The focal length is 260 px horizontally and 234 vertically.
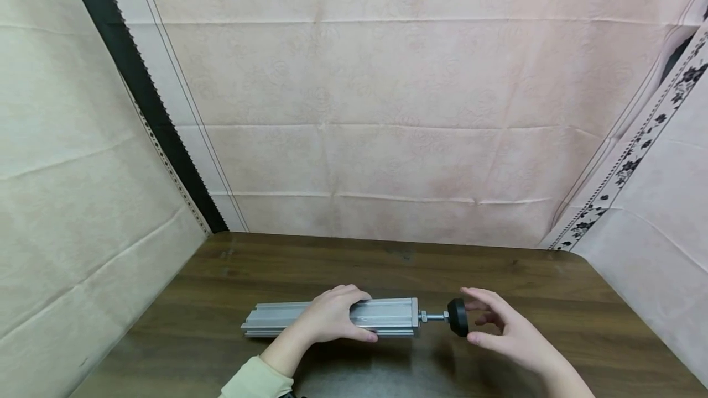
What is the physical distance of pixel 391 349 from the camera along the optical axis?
48.2 cm

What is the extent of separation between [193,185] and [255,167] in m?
0.174

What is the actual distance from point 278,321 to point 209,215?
39.6 centimetres

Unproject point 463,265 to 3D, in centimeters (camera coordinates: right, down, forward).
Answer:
(26.8, 18.2, 65.2)

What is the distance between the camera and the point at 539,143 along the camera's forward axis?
1.761ft

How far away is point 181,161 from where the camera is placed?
0.589 m

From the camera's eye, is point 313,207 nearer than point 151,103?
No

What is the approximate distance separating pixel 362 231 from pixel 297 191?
21.0cm

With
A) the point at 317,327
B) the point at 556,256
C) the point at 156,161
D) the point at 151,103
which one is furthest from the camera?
the point at 556,256

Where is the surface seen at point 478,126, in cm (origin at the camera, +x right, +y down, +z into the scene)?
(23.2, -15.3, 49.5)

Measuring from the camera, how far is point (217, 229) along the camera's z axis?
2.457ft

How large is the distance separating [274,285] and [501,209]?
56.9 cm

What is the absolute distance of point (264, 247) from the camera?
69.2cm

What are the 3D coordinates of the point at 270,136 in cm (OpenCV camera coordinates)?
(-17.7, -14.4, 54.5)

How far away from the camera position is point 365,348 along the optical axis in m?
0.479

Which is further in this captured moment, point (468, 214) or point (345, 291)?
point (468, 214)

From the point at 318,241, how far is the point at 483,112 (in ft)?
1.680

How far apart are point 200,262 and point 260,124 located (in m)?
0.406

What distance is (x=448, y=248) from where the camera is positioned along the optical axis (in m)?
0.714

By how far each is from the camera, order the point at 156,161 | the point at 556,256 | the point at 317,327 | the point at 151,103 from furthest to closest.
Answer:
the point at 556,256 → the point at 156,161 → the point at 151,103 → the point at 317,327

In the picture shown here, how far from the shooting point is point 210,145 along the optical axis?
0.564m

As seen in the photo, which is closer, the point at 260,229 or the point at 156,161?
the point at 156,161

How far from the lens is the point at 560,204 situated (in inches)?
24.77
